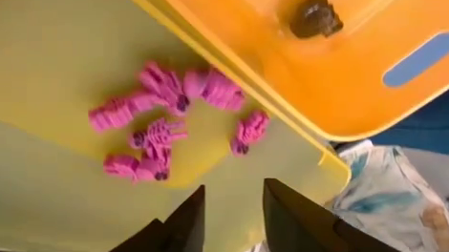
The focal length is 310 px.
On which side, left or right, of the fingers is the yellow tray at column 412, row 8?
right
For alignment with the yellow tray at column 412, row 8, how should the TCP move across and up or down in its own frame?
right: 0.095 m, up: 0.065 m
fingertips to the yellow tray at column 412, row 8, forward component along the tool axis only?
approximately 0.067 m
